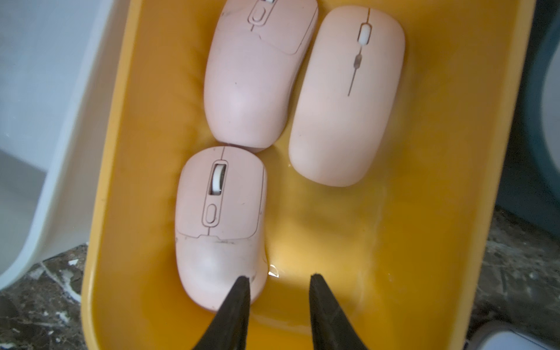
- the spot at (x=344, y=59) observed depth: 11.8 cm
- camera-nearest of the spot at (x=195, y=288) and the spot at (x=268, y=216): The spot at (x=195, y=288)
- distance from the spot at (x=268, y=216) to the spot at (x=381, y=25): 13.6 cm
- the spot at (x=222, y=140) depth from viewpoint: 13.3 cm
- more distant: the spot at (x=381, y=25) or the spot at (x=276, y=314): The spot at (x=276, y=314)
